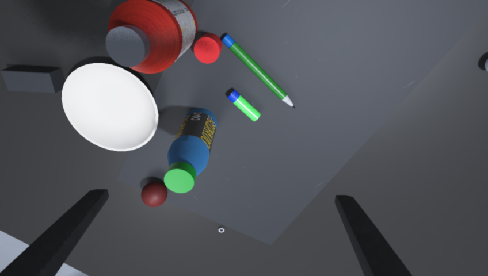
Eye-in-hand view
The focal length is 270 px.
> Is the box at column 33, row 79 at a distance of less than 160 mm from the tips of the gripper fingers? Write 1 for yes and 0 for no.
0
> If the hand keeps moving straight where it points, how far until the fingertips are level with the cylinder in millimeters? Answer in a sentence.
In the pointing direction, the distance still to close between the jaws and the cylinder is 230 mm.
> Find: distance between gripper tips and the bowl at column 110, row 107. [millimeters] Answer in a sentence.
The bowl lies roughly 324 mm from the fingertips.
